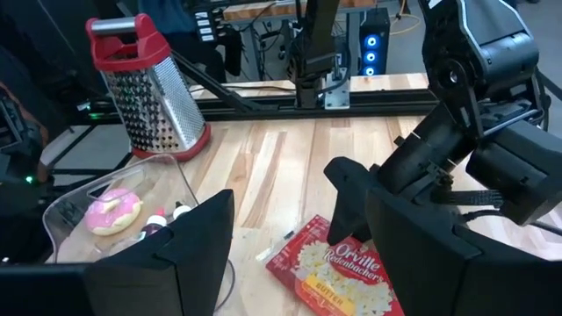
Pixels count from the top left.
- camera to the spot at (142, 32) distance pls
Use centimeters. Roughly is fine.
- 43 centimeters
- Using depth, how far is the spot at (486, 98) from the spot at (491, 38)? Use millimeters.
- 47 millimeters
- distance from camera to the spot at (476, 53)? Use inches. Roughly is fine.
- 8 inches
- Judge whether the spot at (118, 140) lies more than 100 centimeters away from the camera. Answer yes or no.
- yes
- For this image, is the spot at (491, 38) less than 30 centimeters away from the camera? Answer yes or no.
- yes
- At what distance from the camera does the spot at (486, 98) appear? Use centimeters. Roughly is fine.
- 23 centimeters
